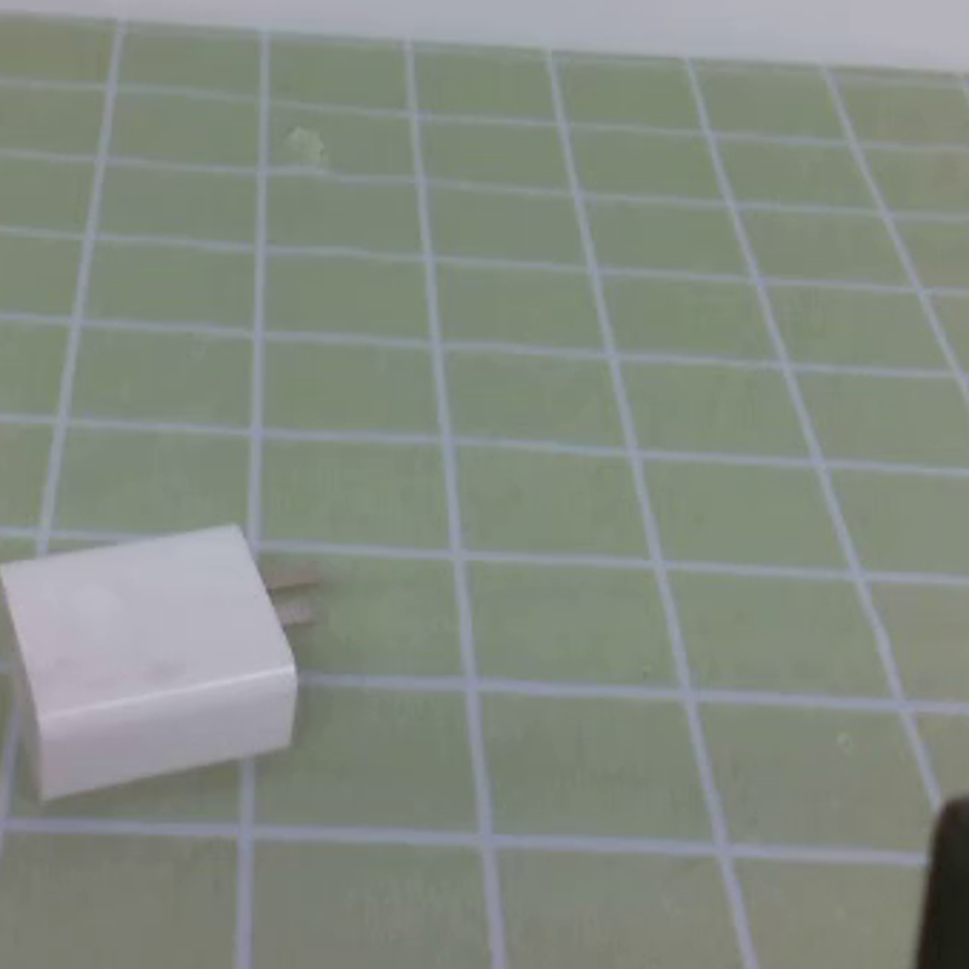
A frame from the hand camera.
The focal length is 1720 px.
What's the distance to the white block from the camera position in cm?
29.1
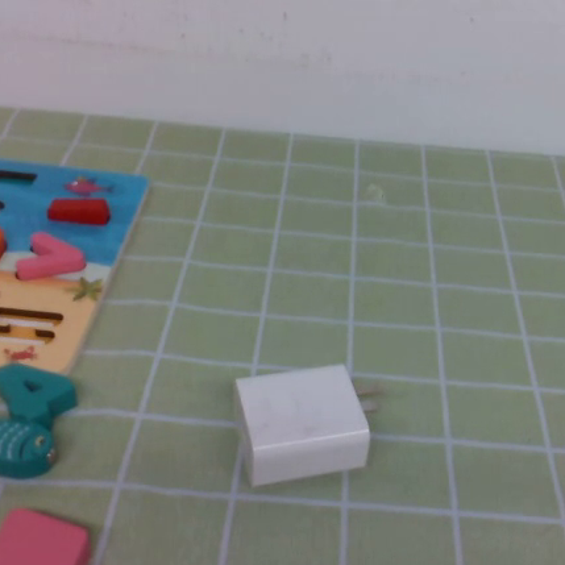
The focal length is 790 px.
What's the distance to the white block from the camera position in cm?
29.4
